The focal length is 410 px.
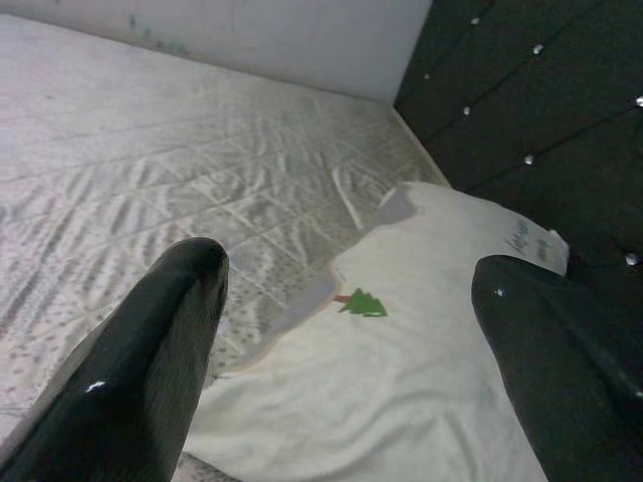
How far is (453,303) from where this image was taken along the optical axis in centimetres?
42.6

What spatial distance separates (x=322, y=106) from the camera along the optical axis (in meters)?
1.19

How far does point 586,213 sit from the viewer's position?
0.69 m

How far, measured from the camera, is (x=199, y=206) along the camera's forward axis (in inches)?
27.05

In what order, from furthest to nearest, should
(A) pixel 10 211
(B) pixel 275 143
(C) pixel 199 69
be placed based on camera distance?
(C) pixel 199 69
(B) pixel 275 143
(A) pixel 10 211

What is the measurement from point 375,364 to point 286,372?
0.260ft

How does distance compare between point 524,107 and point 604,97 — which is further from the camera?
point 524,107

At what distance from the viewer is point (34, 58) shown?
91.0 centimetres

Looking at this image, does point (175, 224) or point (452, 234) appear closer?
point (452, 234)

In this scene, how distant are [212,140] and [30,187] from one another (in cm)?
35.6

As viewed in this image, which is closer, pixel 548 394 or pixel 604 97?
pixel 548 394

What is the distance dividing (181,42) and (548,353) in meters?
1.34

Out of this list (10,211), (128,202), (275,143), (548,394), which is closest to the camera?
(548,394)

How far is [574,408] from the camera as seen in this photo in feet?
0.22

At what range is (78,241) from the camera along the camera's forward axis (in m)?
0.55

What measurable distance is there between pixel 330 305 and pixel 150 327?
0.36m

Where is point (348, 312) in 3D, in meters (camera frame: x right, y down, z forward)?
(0.020, 0.071, 0.410)

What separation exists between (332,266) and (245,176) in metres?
0.38

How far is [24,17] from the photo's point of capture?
106.7 cm

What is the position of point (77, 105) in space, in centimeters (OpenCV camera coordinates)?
(-49.9, -27.0, 81.7)

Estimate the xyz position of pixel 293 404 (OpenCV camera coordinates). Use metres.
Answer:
(-0.030, 0.140, 0.355)

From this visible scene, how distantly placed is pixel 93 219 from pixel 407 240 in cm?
44.4

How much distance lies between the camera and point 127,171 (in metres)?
0.70
